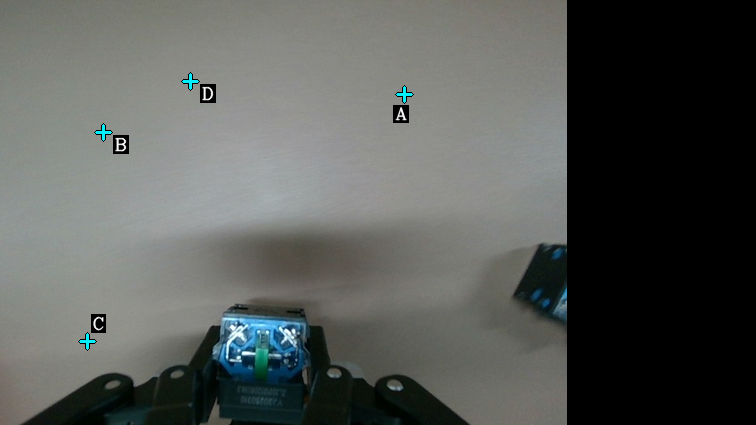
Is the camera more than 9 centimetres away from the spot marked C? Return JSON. {"answer": true}
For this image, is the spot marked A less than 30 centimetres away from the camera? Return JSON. {"answer": true}
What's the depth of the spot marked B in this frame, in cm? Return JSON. {"answer_cm": 17.1}
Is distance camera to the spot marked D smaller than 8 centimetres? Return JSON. {"answer": false}
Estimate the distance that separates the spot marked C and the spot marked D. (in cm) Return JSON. {"answer_cm": 14.2}
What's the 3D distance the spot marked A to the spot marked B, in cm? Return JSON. {"answer_cm": 15.3}
